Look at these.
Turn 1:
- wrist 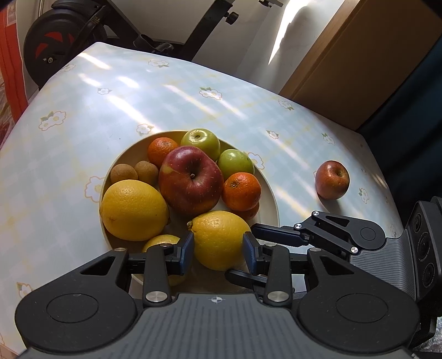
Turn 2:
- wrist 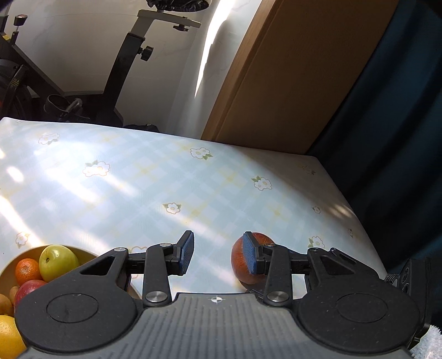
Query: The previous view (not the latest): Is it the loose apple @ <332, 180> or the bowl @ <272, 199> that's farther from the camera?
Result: the loose apple
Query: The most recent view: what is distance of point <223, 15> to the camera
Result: 18.5 in
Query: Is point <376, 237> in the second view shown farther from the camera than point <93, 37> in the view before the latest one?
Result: no
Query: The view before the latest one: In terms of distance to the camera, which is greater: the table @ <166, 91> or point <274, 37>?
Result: point <274, 37>
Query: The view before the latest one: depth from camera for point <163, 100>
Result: 12.0 in
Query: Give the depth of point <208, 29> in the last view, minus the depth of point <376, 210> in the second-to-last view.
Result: 7.9 in
